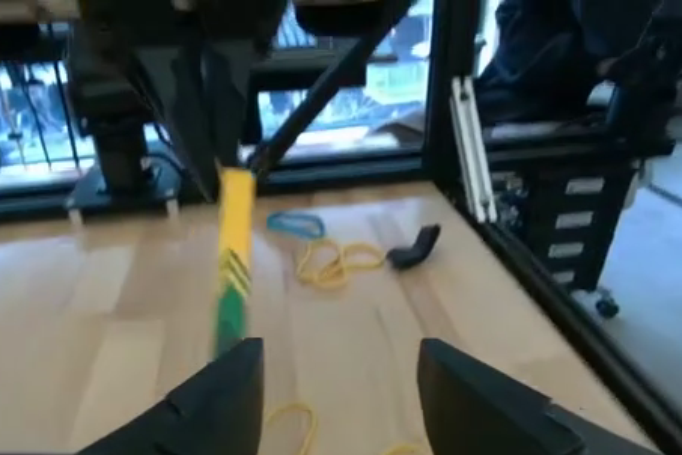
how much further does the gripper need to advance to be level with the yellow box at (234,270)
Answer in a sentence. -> The axial distance from the jaws to the yellow box at (234,270) is 5.1 cm.
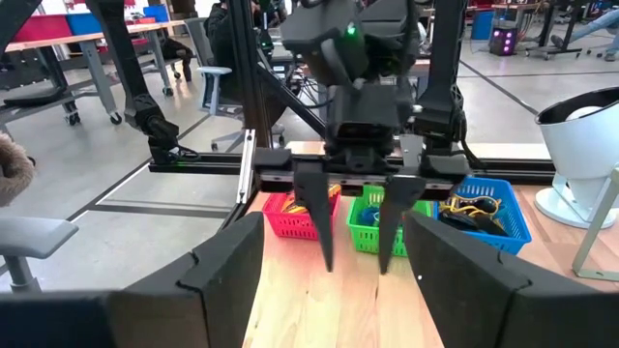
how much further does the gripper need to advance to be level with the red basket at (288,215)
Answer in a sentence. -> The axial distance from the jaws to the red basket at (288,215) is 32.8 cm.
